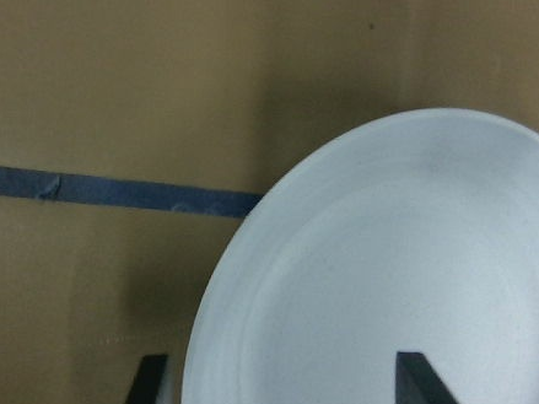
Measure how far the blue plate @ 244,286 is from the gripper's fingertips. Use inches.
Answer: approximately 2.1in
